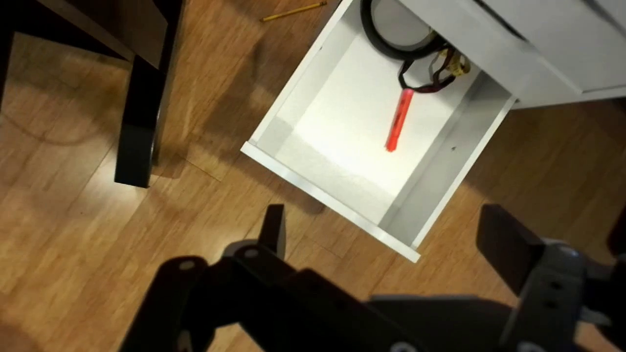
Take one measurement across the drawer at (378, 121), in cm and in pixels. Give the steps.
Physical size ≈ 31.4 cm
Edges: (297, 69), (463, 176)
Size in pixels = √((463 - 297)² + (176 - 69)²) = 197 px
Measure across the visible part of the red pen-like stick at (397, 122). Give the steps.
Physical size ≈ 12.1 cm
Edges: (389, 151), (408, 89)
Size in pixels = √((408 - 389)² + (151 - 89)²) = 65 px
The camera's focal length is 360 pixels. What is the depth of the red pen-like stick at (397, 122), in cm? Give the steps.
Depth = focal length × physical size / size in pixels = 360 × 12.1 / 65 = 67.0 cm
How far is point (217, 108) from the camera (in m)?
0.95
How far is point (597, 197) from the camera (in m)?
1.18
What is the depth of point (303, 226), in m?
1.02
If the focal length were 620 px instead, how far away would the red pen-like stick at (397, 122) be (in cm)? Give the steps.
Depth = focal length × physical size / size in pixels = 620 × 12.1 / 65 = 115.4 cm
